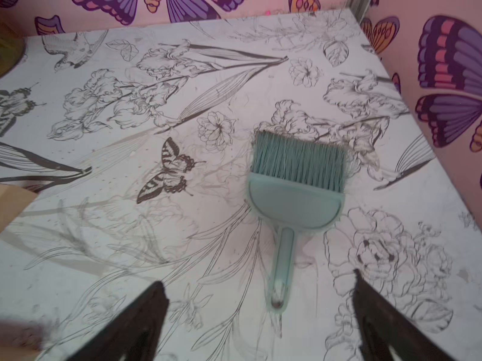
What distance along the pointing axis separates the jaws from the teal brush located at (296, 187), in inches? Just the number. 6.2
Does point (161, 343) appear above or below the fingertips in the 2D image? below
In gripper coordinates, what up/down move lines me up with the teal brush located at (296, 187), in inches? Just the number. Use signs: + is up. -1.4
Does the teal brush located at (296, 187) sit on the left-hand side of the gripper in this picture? no
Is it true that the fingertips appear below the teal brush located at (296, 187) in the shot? yes
